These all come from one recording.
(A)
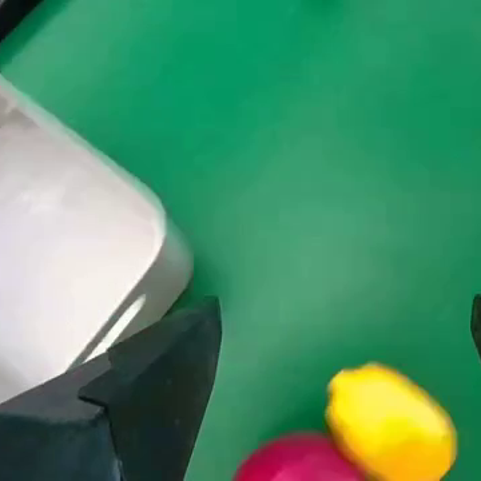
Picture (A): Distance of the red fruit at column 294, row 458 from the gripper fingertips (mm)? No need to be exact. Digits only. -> 126
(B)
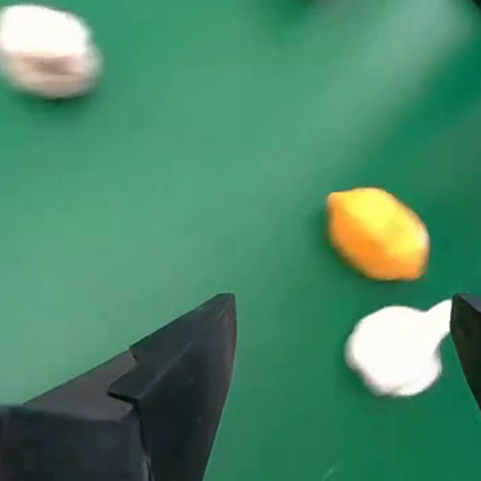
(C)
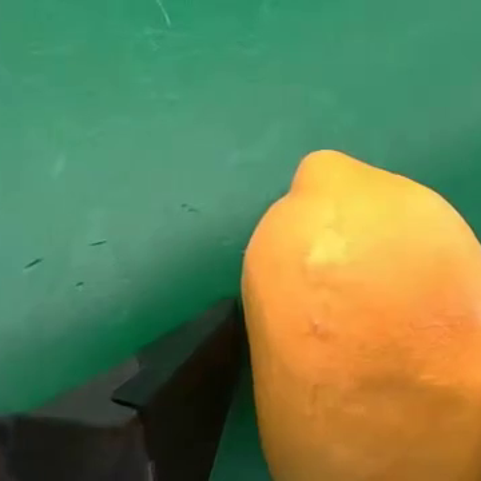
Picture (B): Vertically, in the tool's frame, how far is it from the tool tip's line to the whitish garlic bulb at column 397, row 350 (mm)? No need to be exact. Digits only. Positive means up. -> -94
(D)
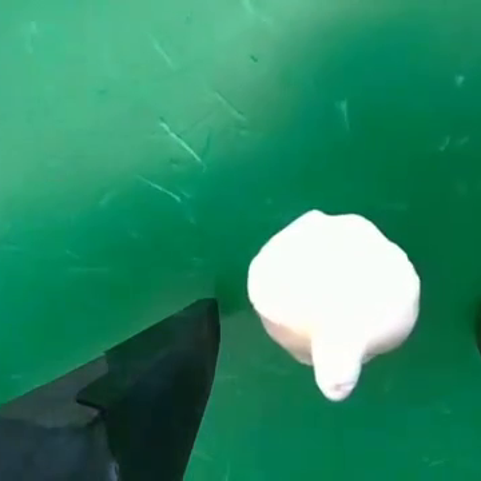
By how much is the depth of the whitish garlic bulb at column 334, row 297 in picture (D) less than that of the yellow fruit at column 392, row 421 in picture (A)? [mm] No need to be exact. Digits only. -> 128
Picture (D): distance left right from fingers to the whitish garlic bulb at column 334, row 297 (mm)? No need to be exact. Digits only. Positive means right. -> -4
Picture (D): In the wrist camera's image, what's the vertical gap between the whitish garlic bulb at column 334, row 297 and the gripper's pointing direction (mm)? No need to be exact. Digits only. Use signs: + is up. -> 17
